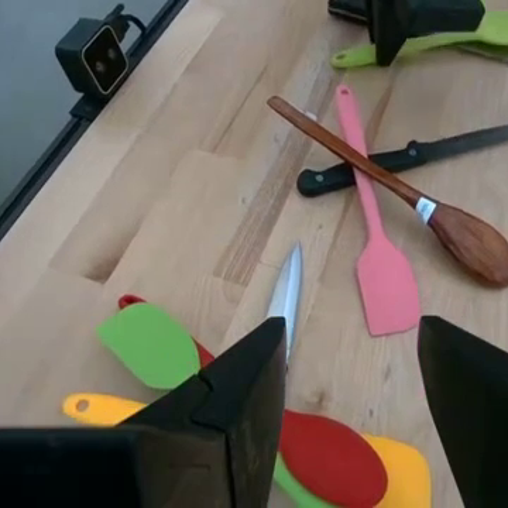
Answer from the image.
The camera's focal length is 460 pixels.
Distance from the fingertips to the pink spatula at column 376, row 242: 22.3 cm.
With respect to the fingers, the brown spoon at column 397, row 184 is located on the right.
